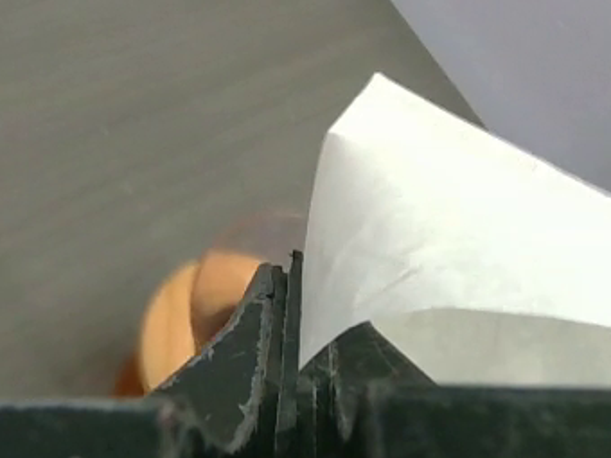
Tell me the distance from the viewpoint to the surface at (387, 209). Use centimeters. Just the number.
13.7
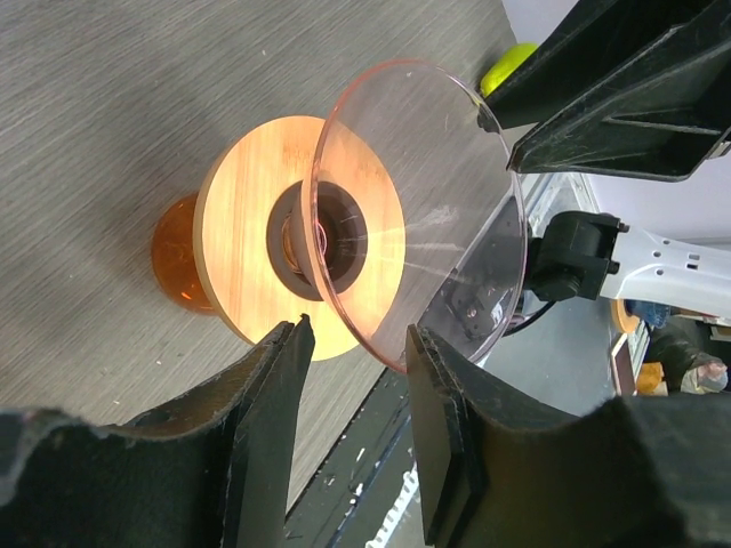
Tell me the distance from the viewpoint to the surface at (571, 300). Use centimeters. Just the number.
71.7
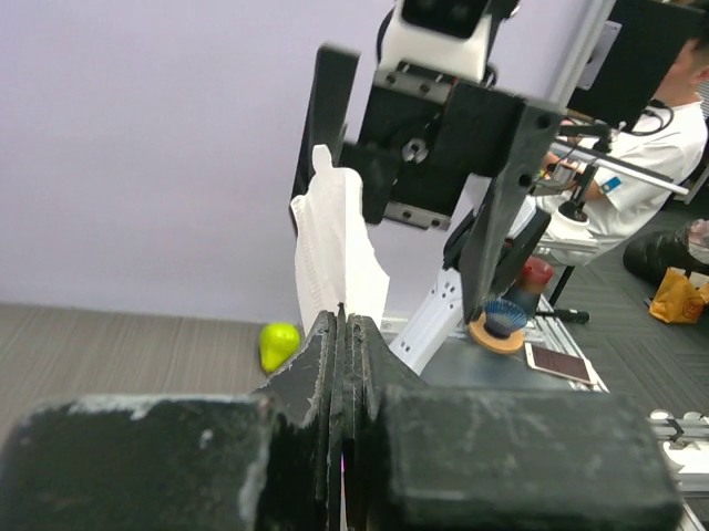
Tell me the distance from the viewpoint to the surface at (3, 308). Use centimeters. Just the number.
78.7
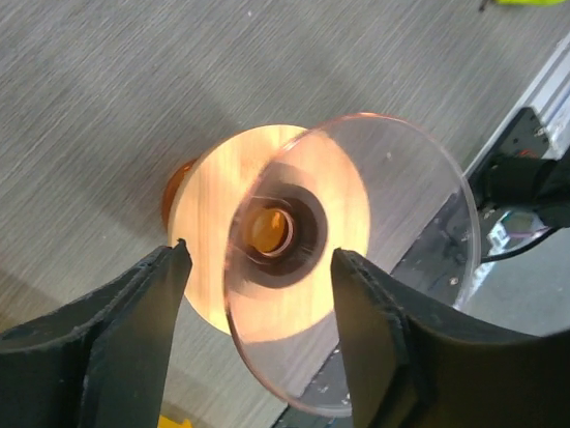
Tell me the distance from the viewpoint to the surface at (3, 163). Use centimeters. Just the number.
27.5
